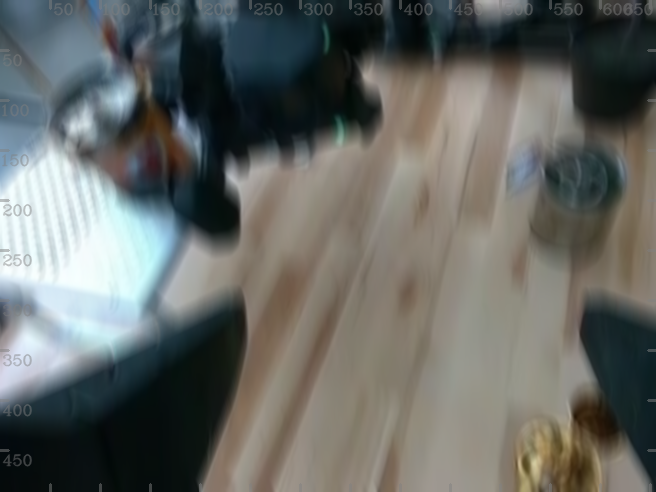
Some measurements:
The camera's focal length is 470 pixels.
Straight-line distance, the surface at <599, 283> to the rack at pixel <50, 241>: 20.3 in.
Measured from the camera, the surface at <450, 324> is 18.0 in away.
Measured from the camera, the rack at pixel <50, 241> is 16.9 in away.
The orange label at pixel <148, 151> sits 14.9 in from the camera.
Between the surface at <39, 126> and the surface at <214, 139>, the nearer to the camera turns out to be the surface at <214, 139>.
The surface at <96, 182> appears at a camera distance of 18.3 in.
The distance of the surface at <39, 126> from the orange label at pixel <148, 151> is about 102.1 in.
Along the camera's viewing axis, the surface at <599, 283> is 17.3 in out.
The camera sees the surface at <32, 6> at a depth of 128.7 in.
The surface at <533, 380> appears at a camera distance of 16.1 in.
